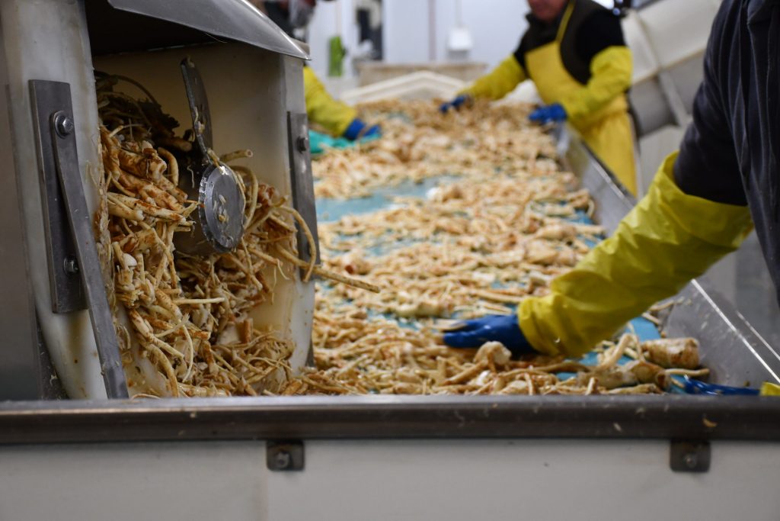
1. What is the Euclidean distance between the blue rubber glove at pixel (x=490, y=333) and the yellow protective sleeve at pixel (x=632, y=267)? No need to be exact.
0.2 m
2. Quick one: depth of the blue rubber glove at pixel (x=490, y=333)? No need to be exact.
1.6 m
